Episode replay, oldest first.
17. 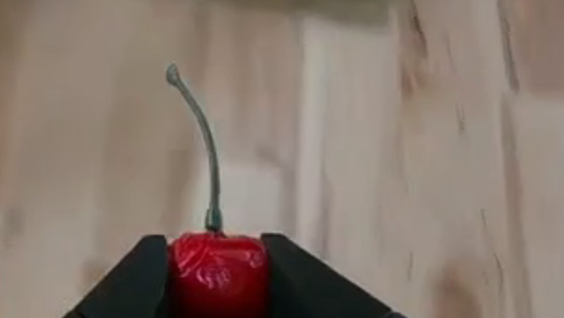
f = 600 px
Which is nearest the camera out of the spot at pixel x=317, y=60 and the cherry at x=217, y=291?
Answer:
cherry at x=217, y=291
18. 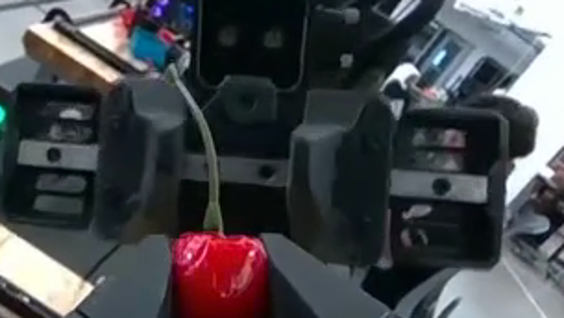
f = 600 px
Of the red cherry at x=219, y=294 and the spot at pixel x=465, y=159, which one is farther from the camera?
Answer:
spot at pixel x=465, y=159
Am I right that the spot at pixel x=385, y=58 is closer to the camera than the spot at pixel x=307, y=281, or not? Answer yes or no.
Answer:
No.
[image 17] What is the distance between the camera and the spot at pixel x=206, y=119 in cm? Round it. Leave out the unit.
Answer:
27
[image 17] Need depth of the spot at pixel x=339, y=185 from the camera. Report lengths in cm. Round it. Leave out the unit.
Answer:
27
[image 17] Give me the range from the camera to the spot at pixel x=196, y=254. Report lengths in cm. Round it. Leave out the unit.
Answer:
10
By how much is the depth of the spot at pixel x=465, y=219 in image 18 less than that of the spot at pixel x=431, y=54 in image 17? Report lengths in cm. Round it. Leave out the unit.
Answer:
5
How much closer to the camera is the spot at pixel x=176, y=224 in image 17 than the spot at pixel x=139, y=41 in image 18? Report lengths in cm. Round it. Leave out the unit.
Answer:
170
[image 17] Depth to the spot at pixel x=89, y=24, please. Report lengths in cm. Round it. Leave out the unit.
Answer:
27
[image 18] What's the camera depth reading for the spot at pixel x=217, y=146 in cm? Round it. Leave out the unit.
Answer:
22
